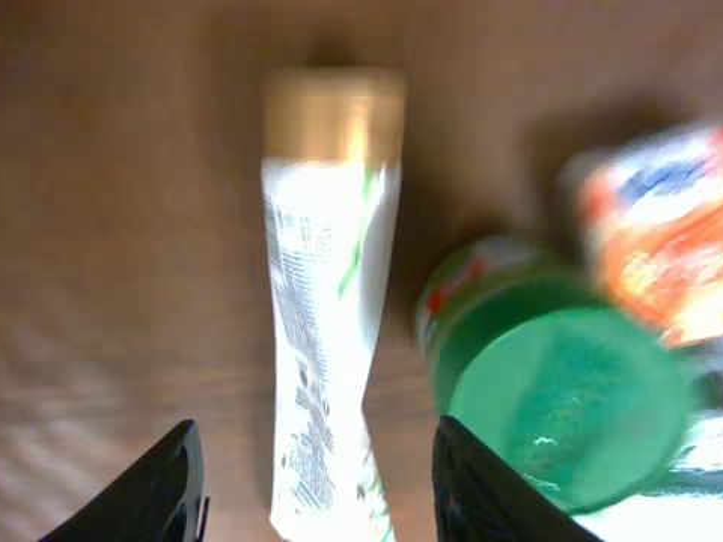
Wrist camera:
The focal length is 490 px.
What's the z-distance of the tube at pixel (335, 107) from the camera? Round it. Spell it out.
fifteen centimetres
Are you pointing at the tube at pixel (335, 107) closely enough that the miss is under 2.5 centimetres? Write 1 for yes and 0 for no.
0
